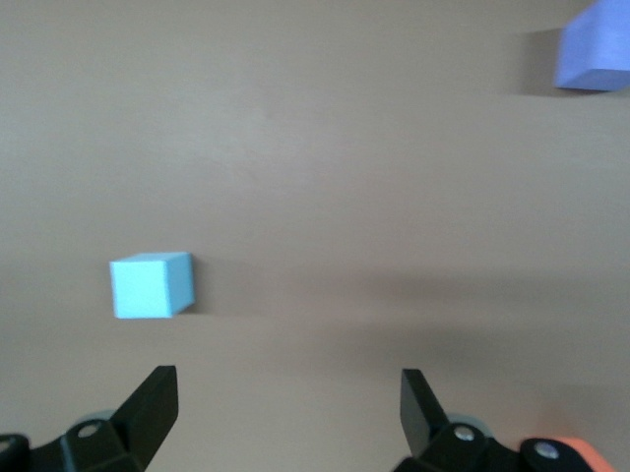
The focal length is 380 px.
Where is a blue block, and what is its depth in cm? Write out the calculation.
Position in the image: (150, 285)
Endpoints: (112, 288), (193, 283)
Apparent size = √((193 - 112)² + (288 - 283)²) = 81 px
Physical size ≈ 8.6 cm
Distance = focal length · physical size / apparent size = 380 · 8.6 / 81 = 40.3 cm
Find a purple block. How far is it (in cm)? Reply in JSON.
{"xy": [594, 49], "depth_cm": 33.8}
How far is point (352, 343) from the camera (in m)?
0.45
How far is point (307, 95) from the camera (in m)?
0.42
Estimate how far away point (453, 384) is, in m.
0.44
